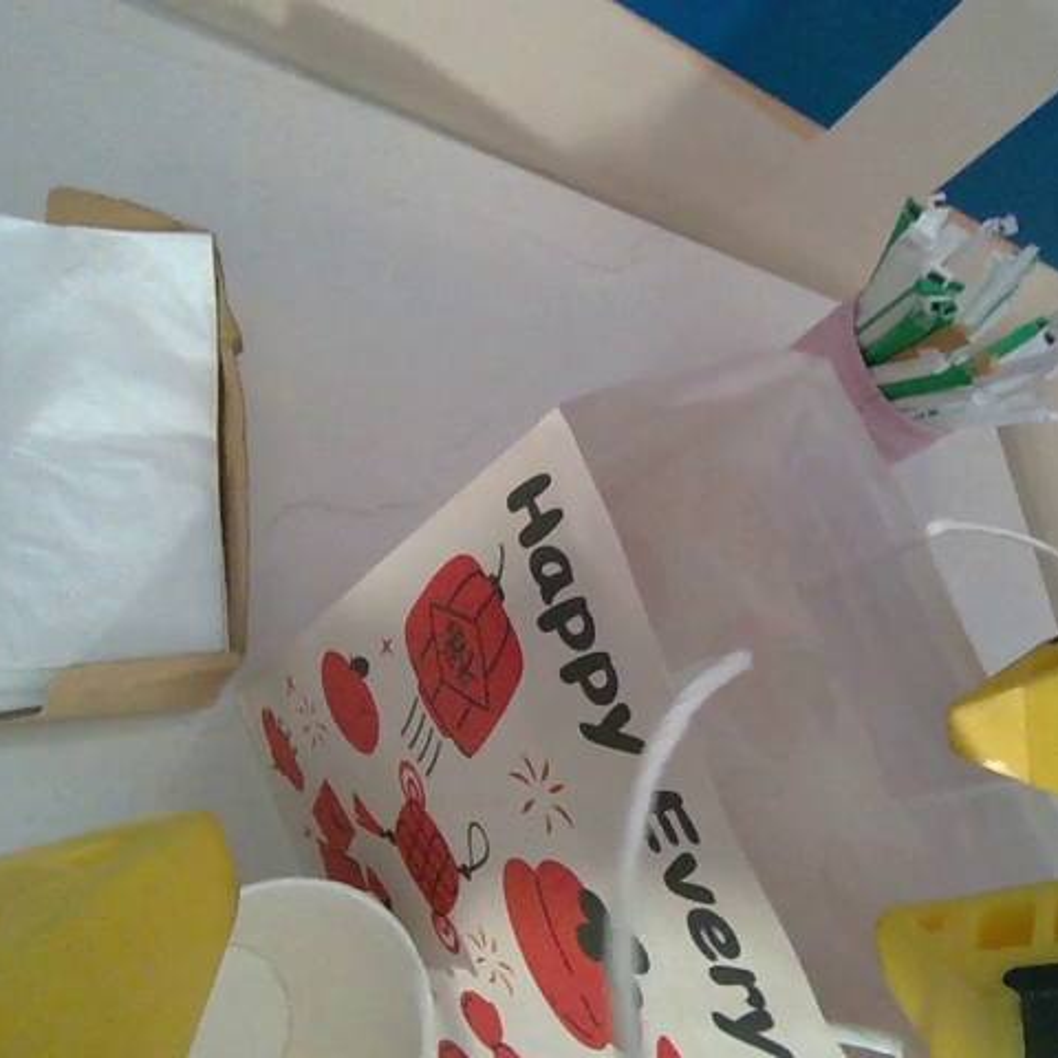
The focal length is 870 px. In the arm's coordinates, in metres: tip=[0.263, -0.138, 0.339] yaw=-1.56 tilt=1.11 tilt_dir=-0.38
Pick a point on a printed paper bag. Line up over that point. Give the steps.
Printed paper bag: pixel (459, 721)
Where the gripper would land: (142, 982)
Gap right in the picture ~ 0.036 m
Gap up in the picture ~ 0.059 m
Picture right, in the arm's axes = (cos(yaw), sin(yaw)) = (cos(-1.56), sin(-1.56)) = (0.011, -1.000)
Picture up, in the arm's axes = (-sin(yaw), cos(yaw)) = (1.000, 0.011)
Move = gap right * picture right + gap up * picture up = 0.036 * (0.011, -1.000) + 0.059 * (1.000, 0.011) = (0.059, -0.035) m
Target = tip + move = (0.263, -0.138) + (0.059, -0.035) = (0.322, -0.173) m
Distance to move = sqrt(0.059**2 + (-0.035)**2) = 0.069 m
Lined up before the move (within 0.02 m)? 0.069 >= 0.02, so no
